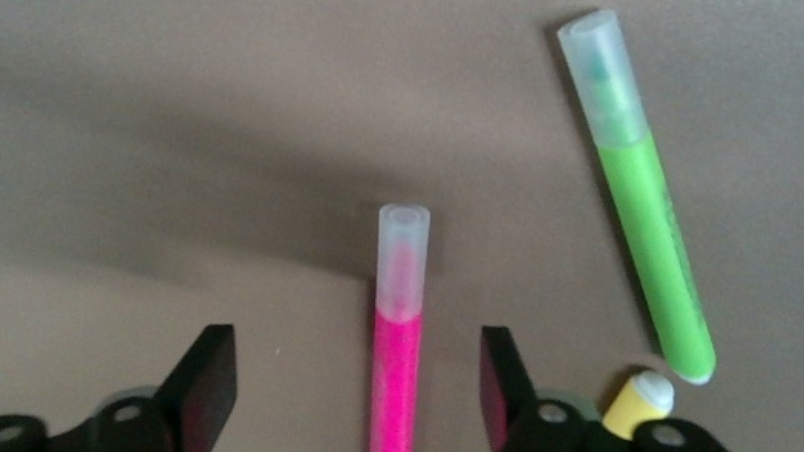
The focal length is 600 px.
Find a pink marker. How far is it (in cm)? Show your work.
Position in the image: (394, 391)
Edge pixels: (373, 357), (419, 360)
Size in pixels = √((419 − 373)² + (360 − 357)²) = 46 px
Actual size ≈ 1.6 cm
Depth = focal length × actual size ÷ size in pixels = 600 × 1.6 ÷ 46 = 20.9 cm
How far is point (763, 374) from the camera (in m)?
0.212
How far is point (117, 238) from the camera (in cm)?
19.2
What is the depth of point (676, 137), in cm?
17.4
